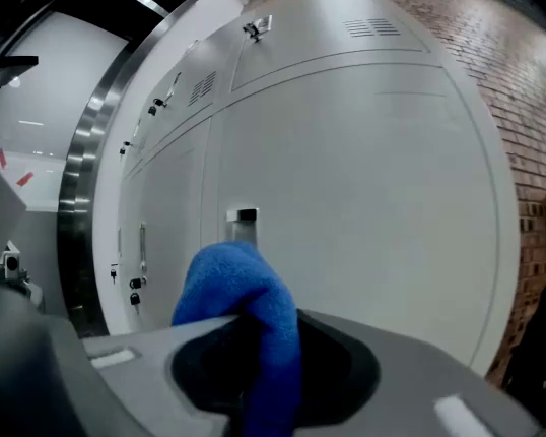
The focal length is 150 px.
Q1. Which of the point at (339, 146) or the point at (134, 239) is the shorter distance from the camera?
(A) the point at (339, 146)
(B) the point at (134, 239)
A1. (A) the point at (339, 146)

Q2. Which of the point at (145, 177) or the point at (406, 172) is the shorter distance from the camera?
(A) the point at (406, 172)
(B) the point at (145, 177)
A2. (A) the point at (406, 172)

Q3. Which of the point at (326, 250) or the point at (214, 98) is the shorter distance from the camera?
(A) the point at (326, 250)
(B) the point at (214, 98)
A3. (A) the point at (326, 250)

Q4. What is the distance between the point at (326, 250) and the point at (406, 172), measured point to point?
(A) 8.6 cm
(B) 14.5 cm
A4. (A) 8.6 cm

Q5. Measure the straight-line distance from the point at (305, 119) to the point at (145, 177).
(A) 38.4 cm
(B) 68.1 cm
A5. (A) 38.4 cm

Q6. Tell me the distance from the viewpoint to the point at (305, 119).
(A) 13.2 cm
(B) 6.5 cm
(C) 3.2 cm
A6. (A) 13.2 cm

